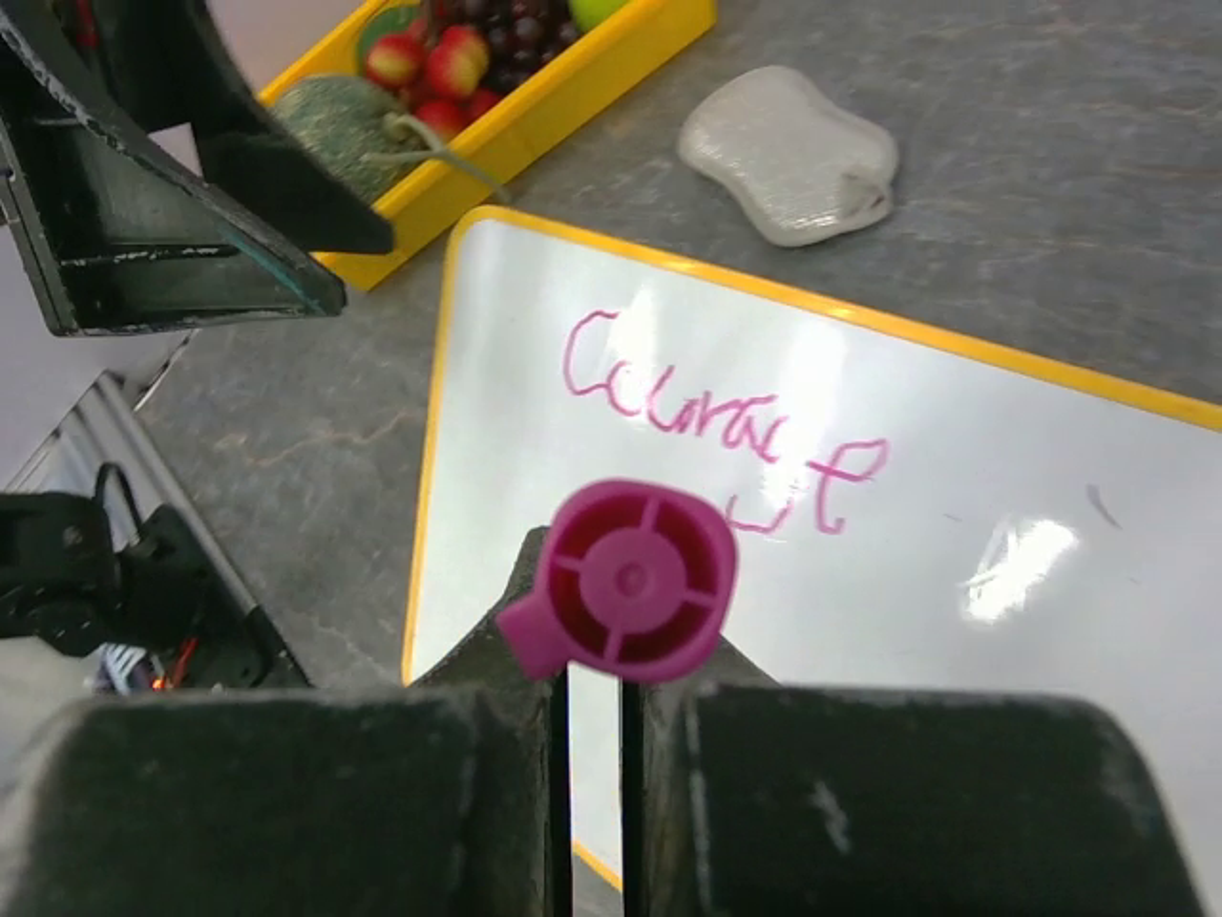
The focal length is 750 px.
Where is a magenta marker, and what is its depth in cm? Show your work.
Pixel: (638, 564)
Opposite edges: (612, 673), (622, 482)
Apparent size = √((622 − 612)² + (673 − 482)²) = 191 px
Actual size ≈ 1.8 cm
Depth = focal length × actual size / apparent size = 750 × 1.8 / 191 = 7.1 cm
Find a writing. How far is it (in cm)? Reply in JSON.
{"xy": [745, 425], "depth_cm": 25.9}
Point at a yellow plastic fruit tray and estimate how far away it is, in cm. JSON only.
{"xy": [646, 33], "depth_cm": 52.4}
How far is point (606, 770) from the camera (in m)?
0.339
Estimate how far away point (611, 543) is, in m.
0.070
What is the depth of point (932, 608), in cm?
23.1
